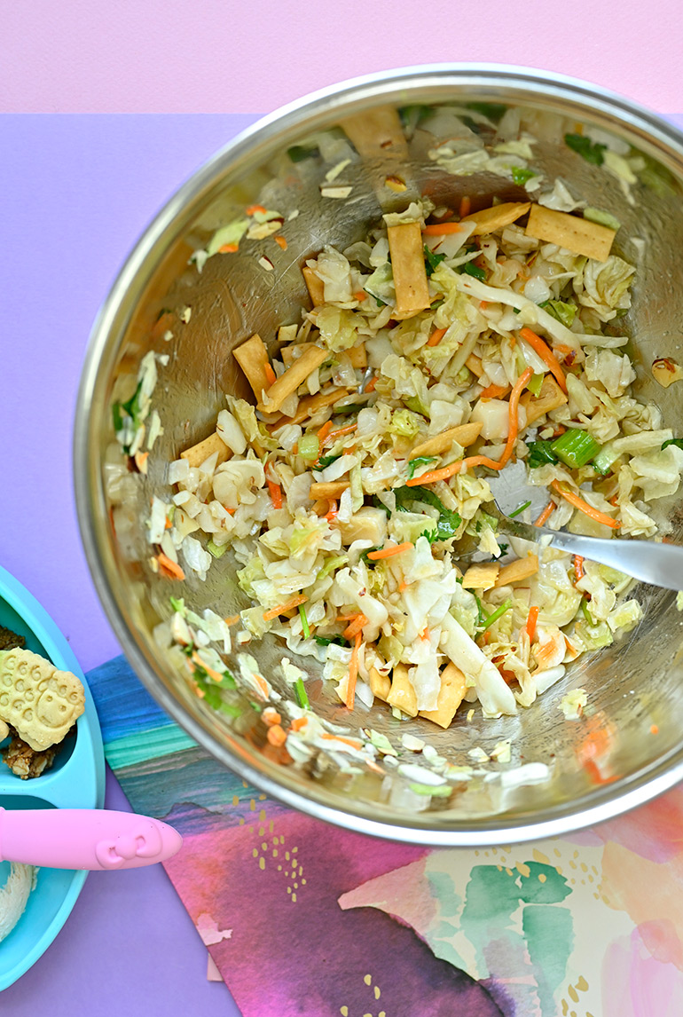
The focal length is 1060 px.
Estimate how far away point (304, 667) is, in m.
0.48
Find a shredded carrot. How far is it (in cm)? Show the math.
Pixel: (353, 674)
Edges: (349, 709), (357, 633)
Size in pixels = √((357 − 349)² + (709 − 633)²) = 76 px
True size ≈ 3.4 cm
Distance = focal length × true size / size in pixels = 1060 × 3.4 / 76 = 47.4 cm
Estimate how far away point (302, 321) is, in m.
0.48
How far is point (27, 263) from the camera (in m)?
0.52
